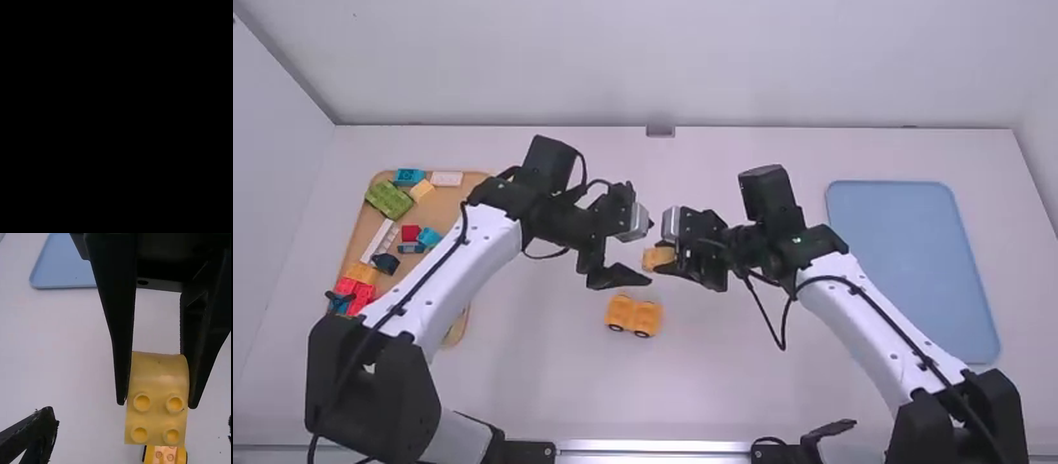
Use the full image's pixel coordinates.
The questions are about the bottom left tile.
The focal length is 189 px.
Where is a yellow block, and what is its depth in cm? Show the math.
Position in the image: (158, 397)
Edges: (154, 445), (160, 354)
Size in the image = √((160 − 154)² + (445 − 354)²) = 91 px
Real size ≈ 4.7 cm
Depth = focal length × real size ÷ size in the image = 189 × 4.7 ÷ 91 = 9.8 cm
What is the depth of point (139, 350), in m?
0.375
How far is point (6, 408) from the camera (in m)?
0.313
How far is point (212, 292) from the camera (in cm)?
8.0
